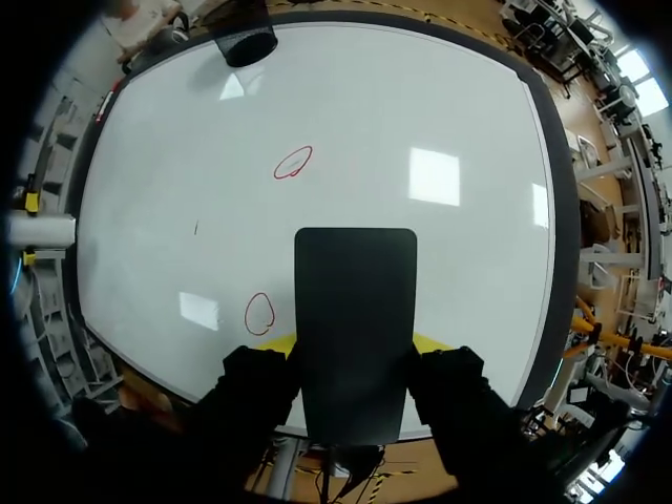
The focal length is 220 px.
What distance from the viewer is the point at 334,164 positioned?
0.203 metres

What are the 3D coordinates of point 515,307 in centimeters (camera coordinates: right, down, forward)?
(20.2, 6.6, 20.7)

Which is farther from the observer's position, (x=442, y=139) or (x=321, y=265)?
(x=442, y=139)

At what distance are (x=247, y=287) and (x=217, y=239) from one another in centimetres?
5.9

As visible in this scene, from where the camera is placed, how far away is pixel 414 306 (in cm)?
8.6

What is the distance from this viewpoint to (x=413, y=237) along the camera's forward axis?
0.283 feet

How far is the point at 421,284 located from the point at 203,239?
0.759 feet

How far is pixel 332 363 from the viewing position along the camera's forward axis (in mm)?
84

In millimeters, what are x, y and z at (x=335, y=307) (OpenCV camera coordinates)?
(-5, 21, 85)

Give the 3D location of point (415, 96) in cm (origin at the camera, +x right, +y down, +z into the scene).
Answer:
(7.8, -18.4, 20.4)

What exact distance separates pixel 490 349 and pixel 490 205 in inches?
6.65

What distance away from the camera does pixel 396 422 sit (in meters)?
0.083

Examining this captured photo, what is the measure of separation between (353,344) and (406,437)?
9.65 inches

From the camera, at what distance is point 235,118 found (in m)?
0.200

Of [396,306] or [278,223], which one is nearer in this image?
[396,306]

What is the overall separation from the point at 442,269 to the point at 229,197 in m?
0.229

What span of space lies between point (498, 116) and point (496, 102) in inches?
1.12

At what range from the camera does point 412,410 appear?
20.4 cm

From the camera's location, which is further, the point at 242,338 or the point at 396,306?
the point at 242,338

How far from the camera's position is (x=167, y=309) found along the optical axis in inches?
7.90

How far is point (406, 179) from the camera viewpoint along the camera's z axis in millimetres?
204
